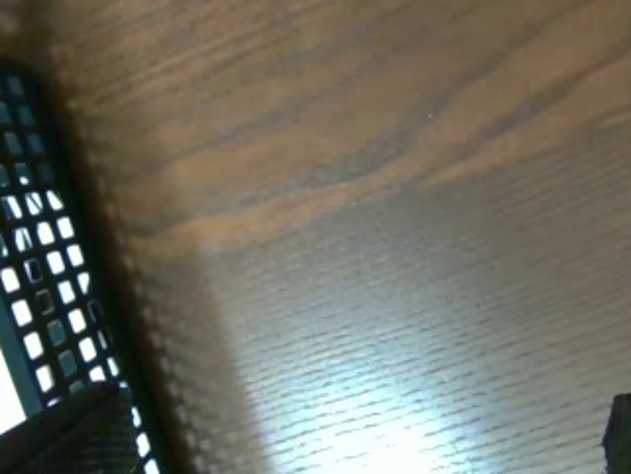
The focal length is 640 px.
> In this picture, how far from the camera is pixel (458, 449)? Reply in plain English.
Pixel (458, 449) sits 27.8 cm from the camera.
> Checking: how far is pixel (419, 56) from my camera right now? Reply in plain English.
Pixel (419, 56) has a depth from the camera of 25.2 cm.
> Camera distance of pixel (162, 437)? Reply in plain English.
Pixel (162, 437) appears at a camera distance of 30.1 cm.
